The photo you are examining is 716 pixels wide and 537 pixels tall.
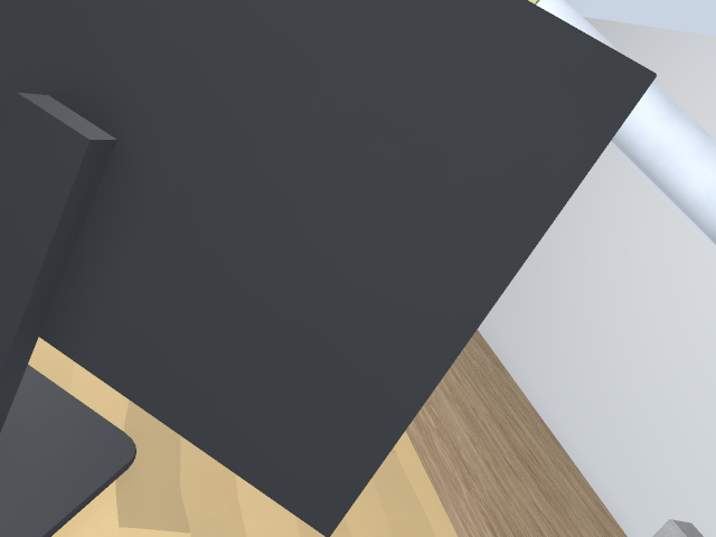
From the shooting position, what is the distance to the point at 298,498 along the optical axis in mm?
383

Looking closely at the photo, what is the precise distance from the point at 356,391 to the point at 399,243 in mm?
99

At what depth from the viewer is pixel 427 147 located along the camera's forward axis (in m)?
0.312

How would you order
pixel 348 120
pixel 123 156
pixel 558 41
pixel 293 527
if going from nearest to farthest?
1. pixel 558 41
2. pixel 348 120
3. pixel 123 156
4. pixel 293 527

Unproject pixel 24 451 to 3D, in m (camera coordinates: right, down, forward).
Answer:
(-0.266, 0.146, 0.450)

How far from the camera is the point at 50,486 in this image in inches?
17.20

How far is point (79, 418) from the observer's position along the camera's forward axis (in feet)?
1.660

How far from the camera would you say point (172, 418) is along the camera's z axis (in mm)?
395

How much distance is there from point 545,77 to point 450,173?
0.222ft

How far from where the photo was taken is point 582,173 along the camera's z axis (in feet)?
0.969

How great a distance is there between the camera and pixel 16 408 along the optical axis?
1.577 feet

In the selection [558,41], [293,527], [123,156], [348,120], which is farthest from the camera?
[293,527]

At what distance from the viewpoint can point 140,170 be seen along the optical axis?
0.358 meters

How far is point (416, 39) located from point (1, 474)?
425 mm

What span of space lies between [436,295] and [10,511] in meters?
0.342

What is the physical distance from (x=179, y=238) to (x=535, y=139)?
0.223m

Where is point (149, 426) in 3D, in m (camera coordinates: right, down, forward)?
(-0.204, 0.155, 0.554)

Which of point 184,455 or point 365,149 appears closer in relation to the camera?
point 365,149

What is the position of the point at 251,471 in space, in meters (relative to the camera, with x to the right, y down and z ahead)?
(-0.073, 0.139, 0.388)

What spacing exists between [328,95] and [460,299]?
5.43 inches

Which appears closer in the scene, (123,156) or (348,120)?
(348,120)

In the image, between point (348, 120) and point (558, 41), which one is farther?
point (348, 120)

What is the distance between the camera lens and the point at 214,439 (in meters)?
0.390
